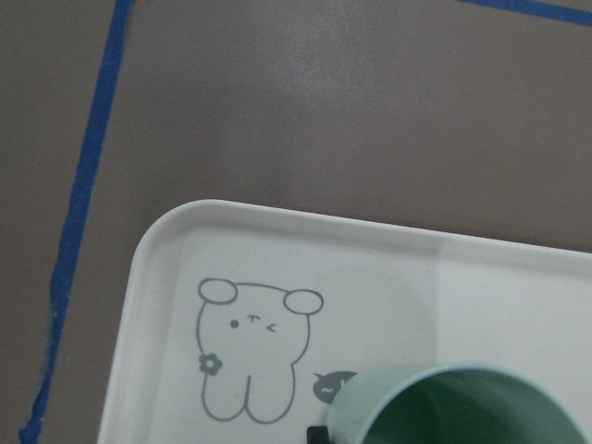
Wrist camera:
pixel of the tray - (278,250)
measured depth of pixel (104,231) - 0.208 m
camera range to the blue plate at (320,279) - not in frame
